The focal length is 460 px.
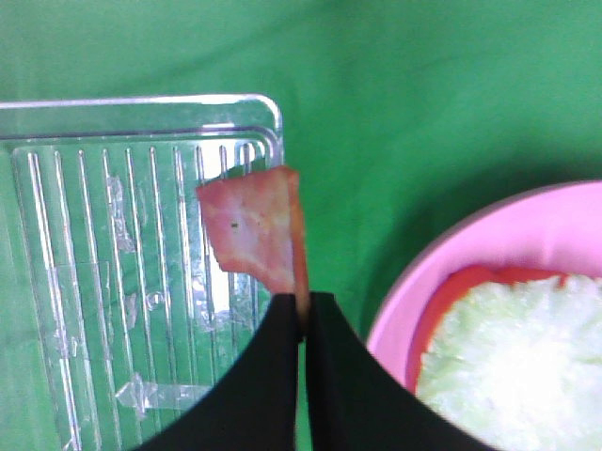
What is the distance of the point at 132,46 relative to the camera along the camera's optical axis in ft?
0.684

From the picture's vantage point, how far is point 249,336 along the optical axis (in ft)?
0.794

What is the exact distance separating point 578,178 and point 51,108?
25.1 cm

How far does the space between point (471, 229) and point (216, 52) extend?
0.454ft

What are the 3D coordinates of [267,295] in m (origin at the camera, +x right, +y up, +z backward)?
(-0.016, -0.046, -0.237)

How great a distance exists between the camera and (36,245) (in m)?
0.228

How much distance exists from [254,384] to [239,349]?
175 mm

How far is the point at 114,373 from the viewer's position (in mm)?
244

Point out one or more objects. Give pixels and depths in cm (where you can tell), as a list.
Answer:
- bacon strip (255, 230)
- pink plate (442, 272): 22.8 cm

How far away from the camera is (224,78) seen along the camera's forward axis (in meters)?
0.212

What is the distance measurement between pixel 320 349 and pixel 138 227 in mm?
162

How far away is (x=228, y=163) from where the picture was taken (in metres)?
0.221

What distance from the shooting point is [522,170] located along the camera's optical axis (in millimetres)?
226

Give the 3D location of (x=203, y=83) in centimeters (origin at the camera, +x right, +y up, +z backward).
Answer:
(-4.4, 5.6, -21.3)

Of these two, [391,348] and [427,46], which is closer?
[427,46]

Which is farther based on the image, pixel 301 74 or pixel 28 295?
pixel 28 295

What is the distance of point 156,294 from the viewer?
0.236 m

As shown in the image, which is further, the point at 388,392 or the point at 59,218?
the point at 59,218
